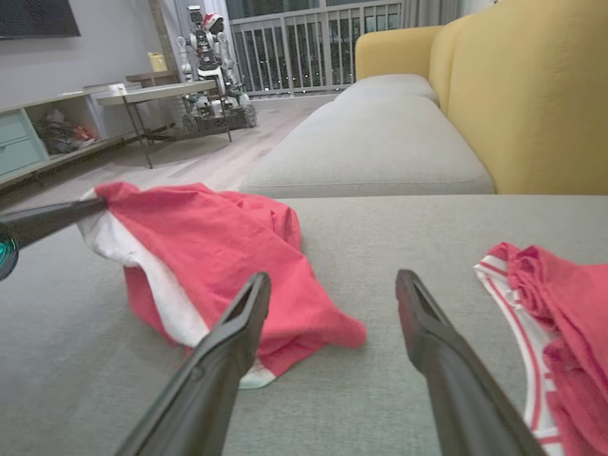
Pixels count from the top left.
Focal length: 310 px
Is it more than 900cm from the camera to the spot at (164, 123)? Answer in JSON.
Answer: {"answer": false}
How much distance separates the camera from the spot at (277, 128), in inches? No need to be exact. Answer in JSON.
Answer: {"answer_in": 118}
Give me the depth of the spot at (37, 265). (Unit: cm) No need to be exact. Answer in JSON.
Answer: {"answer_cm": 41}
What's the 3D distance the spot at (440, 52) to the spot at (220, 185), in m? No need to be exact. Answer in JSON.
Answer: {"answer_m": 1.48}
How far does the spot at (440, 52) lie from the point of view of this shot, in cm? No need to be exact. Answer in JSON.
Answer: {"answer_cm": 177}
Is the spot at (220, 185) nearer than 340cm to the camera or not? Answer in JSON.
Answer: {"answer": true}
